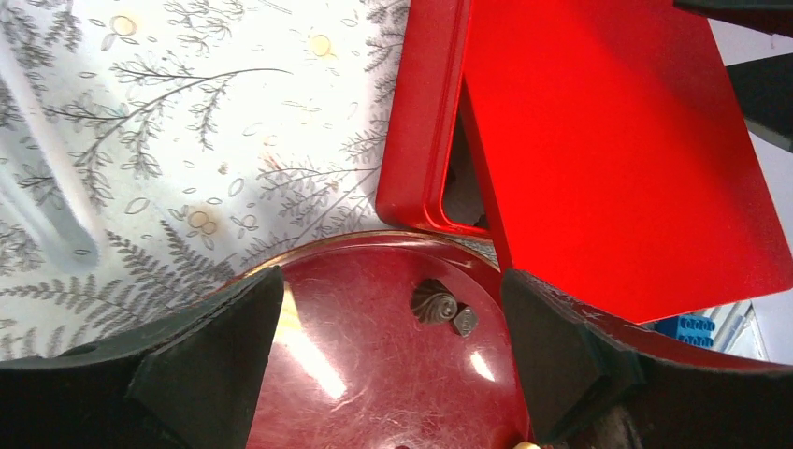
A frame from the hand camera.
Q1. By how much, and which way, is the round plate at pixel (381, 383) off to the side of the gripper? Reply in plain English.
A1. Maybe 1cm to the left.

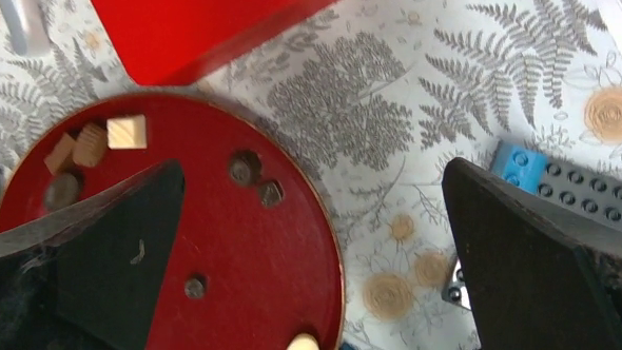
Q2. By how much, and which way, is the cream cube at pixel (125, 129) off to the side of the gripper? Reply in plain English.
A2. Maybe 15cm to the left.

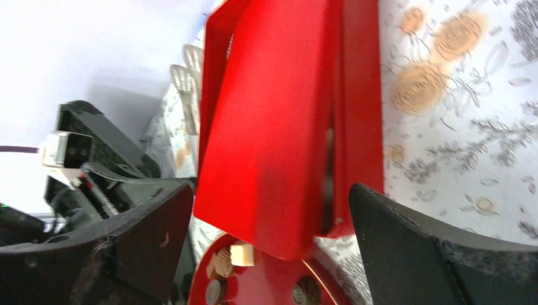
Q3. By how much, and which way, is the round plate at pixel (262, 283) off to the side of the gripper? Reply in plain English.
A3. Maybe 1cm to the left.

